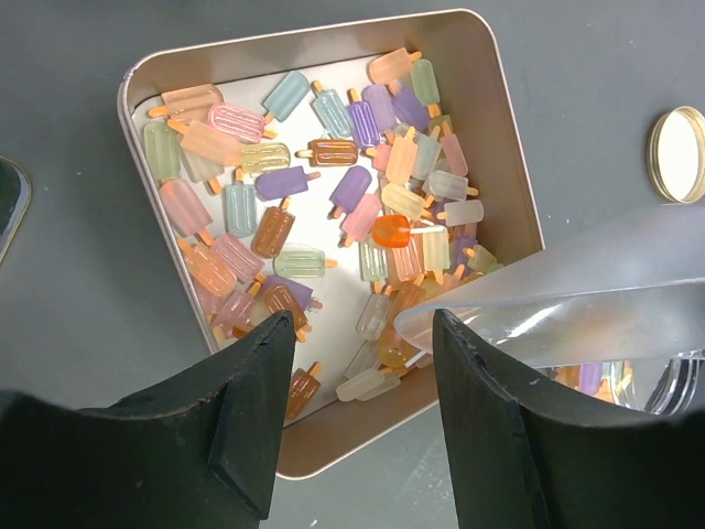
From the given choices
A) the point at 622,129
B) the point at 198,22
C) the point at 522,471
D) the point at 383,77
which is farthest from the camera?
the point at 622,129

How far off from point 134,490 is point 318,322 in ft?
0.633

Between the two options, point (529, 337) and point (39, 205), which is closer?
point (529, 337)

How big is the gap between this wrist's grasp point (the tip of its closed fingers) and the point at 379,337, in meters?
0.112

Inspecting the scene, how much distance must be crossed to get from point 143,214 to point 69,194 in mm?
31

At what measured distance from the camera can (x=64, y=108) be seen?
7.55 inches

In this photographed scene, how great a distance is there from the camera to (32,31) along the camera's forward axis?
0.186 m

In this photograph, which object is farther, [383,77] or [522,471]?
[383,77]

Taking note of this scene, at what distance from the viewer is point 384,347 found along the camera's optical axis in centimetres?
25.4

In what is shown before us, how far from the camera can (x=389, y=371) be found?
0.253 meters

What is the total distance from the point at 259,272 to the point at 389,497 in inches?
6.63

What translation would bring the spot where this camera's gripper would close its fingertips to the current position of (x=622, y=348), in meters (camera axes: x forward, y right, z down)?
(0.008, 0.097, 0.012)

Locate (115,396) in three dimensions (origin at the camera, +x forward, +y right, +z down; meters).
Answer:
(0.205, -0.117, 0.063)

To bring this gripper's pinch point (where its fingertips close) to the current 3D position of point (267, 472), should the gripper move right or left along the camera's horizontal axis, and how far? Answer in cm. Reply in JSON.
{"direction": "left", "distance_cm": 2.4}

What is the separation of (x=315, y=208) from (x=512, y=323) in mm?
130

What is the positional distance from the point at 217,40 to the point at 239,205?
0.085 meters

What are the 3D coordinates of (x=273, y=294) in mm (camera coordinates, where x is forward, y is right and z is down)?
(228, -45, 16)

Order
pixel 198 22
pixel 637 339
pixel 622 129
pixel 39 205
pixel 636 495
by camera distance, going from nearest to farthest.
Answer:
pixel 636 495
pixel 637 339
pixel 39 205
pixel 198 22
pixel 622 129

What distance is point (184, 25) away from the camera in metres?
0.212

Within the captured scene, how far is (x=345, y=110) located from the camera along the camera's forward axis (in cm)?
24.8

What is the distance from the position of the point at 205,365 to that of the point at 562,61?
34.7 centimetres

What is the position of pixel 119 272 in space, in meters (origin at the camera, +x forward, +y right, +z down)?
(0.204, -0.114, 0.004)

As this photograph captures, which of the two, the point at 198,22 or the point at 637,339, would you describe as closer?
the point at 637,339

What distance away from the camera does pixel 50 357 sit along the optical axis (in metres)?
0.193

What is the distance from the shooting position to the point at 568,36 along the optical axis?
328 mm

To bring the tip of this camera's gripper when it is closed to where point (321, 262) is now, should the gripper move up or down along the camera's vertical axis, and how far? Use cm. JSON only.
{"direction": "up", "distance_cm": 2.0}

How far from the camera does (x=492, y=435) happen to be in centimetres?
7.8
